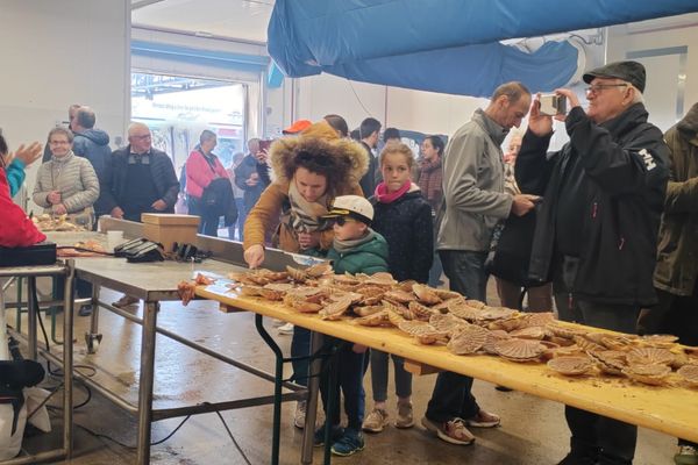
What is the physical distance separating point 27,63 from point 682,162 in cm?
639

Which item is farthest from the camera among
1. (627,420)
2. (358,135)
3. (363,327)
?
(358,135)

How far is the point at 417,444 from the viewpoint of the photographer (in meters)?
3.20

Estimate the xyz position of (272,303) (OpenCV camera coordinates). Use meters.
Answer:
(-0.21, 0.20, 2.11)

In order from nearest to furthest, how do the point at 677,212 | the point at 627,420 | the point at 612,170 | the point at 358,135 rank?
the point at 627,420, the point at 612,170, the point at 677,212, the point at 358,135

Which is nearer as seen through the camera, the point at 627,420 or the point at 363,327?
the point at 627,420

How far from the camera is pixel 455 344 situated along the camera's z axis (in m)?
1.60

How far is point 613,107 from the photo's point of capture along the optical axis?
2527 millimetres

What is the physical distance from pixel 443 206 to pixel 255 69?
872cm

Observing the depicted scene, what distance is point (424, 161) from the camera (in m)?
6.68

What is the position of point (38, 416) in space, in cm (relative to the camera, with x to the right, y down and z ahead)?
(-125, 74, 308)

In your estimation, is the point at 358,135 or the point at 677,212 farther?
the point at 358,135

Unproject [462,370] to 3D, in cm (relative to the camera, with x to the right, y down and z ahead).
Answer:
(22, 27, 150)

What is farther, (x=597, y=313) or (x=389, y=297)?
(x=597, y=313)

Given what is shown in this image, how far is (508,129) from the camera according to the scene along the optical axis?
10.7 feet

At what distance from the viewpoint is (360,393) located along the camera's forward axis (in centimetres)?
302

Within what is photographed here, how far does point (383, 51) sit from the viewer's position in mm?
4523

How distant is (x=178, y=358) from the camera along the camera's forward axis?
4480mm

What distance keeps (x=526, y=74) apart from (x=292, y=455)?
461cm

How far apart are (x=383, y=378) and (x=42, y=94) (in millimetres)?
5578

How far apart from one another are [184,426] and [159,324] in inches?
84.2

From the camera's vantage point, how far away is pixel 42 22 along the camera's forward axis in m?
7.39

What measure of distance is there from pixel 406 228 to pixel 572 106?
3.02 feet
